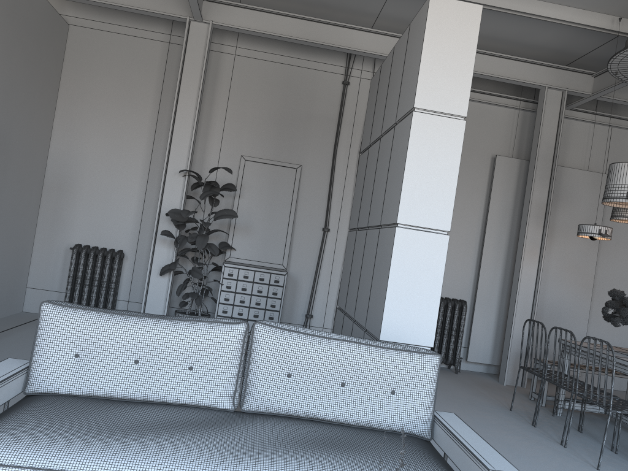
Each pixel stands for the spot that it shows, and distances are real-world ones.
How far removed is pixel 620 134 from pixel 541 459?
5.47 m

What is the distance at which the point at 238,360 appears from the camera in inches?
107

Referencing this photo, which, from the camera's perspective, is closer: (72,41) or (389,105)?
(389,105)

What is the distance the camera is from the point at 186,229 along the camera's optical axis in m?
7.20

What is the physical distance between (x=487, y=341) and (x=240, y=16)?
5.33m

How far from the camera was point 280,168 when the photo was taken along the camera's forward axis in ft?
23.9

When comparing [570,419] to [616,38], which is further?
[616,38]

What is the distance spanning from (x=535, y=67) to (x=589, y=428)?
14.4 ft

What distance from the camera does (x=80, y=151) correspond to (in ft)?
23.2

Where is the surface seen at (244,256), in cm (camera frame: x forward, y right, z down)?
(713, -91, 28)

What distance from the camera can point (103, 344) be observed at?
2.61 m

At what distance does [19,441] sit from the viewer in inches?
79.9

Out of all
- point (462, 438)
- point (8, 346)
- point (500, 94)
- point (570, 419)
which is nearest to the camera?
point (462, 438)

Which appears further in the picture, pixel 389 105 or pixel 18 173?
pixel 18 173

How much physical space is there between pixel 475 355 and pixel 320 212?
113 inches

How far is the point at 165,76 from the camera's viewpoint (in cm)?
718

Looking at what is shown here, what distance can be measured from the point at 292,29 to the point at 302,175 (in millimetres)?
1850

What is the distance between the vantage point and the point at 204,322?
2719mm

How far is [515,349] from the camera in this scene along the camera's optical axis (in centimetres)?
699

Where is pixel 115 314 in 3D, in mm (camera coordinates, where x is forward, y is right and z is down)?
(2667, -973, 389)

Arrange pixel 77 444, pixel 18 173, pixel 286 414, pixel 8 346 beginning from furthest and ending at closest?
1. pixel 18 173
2. pixel 8 346
3. pixel 286 414
4. pixel 77 444

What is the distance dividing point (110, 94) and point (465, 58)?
5.00 meters

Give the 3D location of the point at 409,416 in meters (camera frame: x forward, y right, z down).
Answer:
(2.75, 0.48, 0.92)
